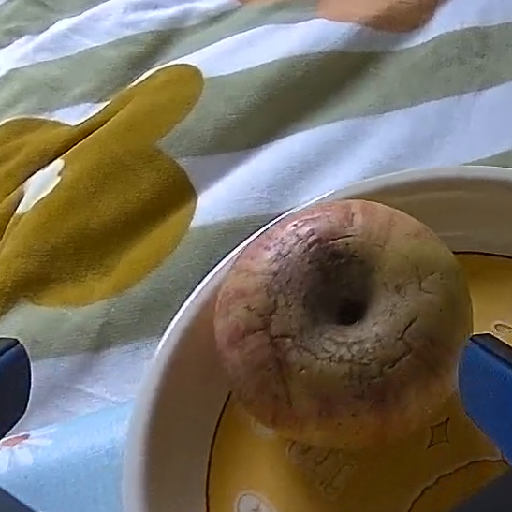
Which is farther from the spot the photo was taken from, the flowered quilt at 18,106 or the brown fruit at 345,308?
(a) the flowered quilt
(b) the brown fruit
(a) the flowered quilt
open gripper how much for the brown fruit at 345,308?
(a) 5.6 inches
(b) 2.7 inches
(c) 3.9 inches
(b) 2.7 inches
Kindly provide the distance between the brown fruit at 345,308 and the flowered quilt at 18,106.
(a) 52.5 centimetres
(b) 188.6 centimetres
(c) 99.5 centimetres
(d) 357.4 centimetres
(a) 52.5 centimetres
